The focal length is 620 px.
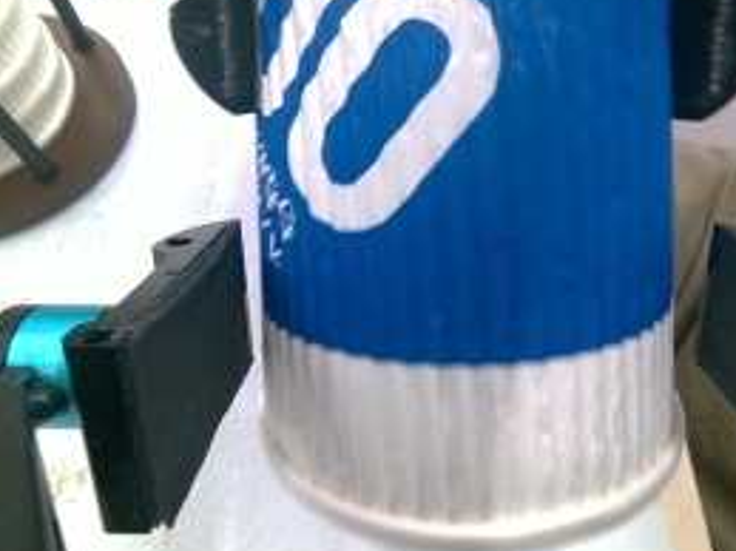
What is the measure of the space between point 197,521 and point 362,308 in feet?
0.43

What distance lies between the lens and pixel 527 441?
0.07 metres

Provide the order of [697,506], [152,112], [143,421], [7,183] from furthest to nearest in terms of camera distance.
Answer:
[152,112] → [7,183] → [697,506] → [143,421]

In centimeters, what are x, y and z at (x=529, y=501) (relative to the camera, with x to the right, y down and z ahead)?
(2.0, 2.8, 7.6)

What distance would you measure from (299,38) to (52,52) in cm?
19.5

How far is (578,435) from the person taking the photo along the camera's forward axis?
3.00 inches

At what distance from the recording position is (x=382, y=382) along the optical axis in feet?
0.26

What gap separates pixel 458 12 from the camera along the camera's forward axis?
0.07 meters

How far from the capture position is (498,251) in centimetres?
6.9

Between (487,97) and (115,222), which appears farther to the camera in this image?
(115,222)

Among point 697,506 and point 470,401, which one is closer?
point 470,401

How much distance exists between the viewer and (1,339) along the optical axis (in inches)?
2.88

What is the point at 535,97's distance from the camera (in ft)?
0.22

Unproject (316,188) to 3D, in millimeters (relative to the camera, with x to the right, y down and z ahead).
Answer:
(-6, -11, 79)

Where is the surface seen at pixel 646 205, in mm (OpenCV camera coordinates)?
(37, -9, 79)

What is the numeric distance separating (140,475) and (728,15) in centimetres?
9.7

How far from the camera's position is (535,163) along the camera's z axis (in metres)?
0.07

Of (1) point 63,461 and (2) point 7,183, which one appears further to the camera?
(2) point 7,183

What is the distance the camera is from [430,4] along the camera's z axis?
2.56 inches

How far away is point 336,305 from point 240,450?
12.3cm

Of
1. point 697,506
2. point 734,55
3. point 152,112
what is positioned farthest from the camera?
point 152,112

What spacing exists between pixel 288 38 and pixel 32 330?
4.6 centimetres

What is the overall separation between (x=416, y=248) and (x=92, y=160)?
0.640ft
